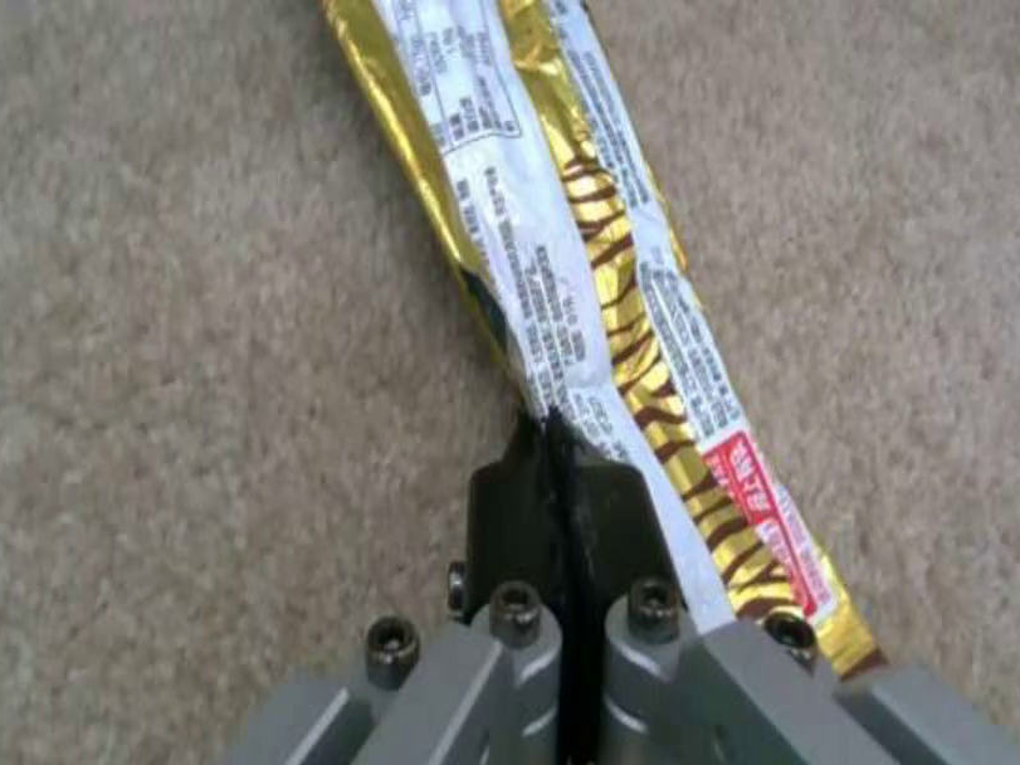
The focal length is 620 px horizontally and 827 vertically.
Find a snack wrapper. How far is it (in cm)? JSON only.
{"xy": [496, 98], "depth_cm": 12.7}
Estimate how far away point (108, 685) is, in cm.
9.5
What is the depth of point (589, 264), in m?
0.126
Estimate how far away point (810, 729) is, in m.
0.066
